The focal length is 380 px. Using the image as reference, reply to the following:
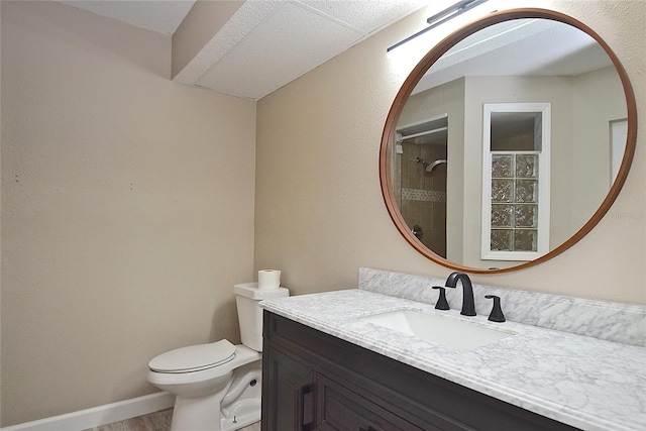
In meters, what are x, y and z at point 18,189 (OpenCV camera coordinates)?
(-1.63, -0.14, 2.01)

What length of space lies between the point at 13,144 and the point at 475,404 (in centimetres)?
244

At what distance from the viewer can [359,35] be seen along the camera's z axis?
1.86 metres

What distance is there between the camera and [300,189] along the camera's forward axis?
91.7 inches

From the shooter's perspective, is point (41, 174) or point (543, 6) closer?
point (543, 6)

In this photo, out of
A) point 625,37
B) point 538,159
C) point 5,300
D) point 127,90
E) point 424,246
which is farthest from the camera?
point 127,90

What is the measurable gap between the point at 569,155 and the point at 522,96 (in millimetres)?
270

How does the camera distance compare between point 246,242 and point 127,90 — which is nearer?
point 127,90

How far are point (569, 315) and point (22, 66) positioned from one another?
2.75m

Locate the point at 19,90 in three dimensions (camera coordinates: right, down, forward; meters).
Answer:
(-1.63, -0.67, 2.02)

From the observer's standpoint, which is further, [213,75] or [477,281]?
[213,75]

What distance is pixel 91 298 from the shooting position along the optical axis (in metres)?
2.21

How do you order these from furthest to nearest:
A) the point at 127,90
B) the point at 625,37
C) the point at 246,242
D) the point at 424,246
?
the point at 246,242, the point at 127,90, the point at 424,246, the point at 625,37

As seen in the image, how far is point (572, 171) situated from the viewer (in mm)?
1146

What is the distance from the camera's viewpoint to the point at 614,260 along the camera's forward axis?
40.8 inches

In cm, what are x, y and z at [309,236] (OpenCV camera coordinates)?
(-8, 13, 223)

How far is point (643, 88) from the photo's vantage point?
1.00 meters

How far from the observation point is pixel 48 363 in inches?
82.0

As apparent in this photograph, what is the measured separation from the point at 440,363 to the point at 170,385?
1554 millimetres

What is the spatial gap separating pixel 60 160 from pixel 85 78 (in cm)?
52

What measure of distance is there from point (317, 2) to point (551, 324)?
150 centimetres

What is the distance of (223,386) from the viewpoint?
2.12 metres

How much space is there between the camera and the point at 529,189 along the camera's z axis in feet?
4.13
